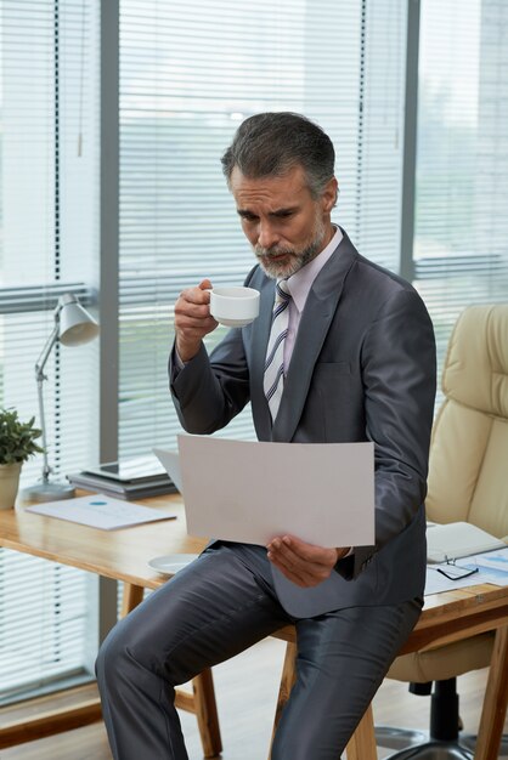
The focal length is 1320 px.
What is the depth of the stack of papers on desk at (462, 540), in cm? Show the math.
Endpoints: (426, 547), (507, 543)
Physical span ≈ 16.4 cm
Span in pixels = sqrt((507 - 426)^2 + (547 - 543)^2) = 81 px
Depth = focal length * physical span / span in pixels = 1320 * 16.4 / 81 = 267.3 cm
